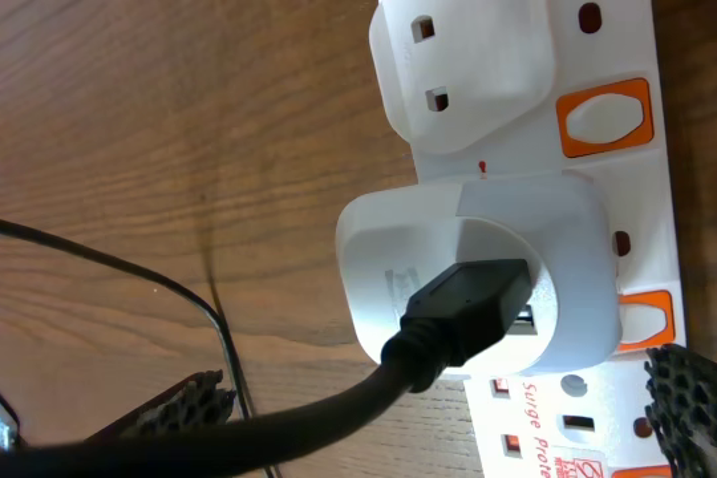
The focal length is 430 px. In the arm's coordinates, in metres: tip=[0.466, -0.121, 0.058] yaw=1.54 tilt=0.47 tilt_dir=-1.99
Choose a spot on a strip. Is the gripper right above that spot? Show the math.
Strip: pixel (598, 412)
Going straight down, the gripper lands at: (501, 290)
Gap right in the picture ≈ 0.037 m
Gap up in the picture ≈ -0.022 m
Picture right, in the arm's axes = (cos(yaw), sin(yaw)) = (cos(1.54), sin(1.54)) = (0.031, 1.000)
Picture up, in the arm's axes = (-sin(yaw), cos(yaw)) = (-1.000, 0.031)
Move = gap right × picture right + gap up × picture up = 0.037 × (0.031, 1.000) + (-0.022) × (-1.000, 0.031) = (0.023, 0.036) m
Goal = tip + move = (0.466, -0.121) + (0.023, 0.036) = (0.489, -0.085) m
Distance to move = √(0.023² + 0.036²) = 0.043 m
Lined up (within 0.02 m)? 0.043 ≥ 0.02, so no
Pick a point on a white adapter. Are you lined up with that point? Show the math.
White adapter: pixel (531, 227)
Going straight down, the gripper lands at: (501, 290)
Gap right in the picture ≈ 0.021 m
Gap up in the picture ≈ 0.038 m
Picture right, in the arm's axes = (cos(yaw), sin(yaw)) = (cos(1.54), sin(1.54)) = (0.031, 1.000)
Picture up, in the arm's axes = (-sin(yaw), cos(yaw)) = (-1.000, 0.031)
Move = gap right × picture right + gap up × picture up = 0.021 × (0.031, 1.000) + 0.038 × (-1.000, 0.031) = (-0.037, 0.022) m
Goal = tip + move = (0.466, -0.121) + (-0.037, 0.022) = (0.429, -0.099) m
Distance to move = √((-0.037)² + 0.022²) = 0.043 m
Lined up (within 0.02 m)? 0.043 ≥ 0.02, so no
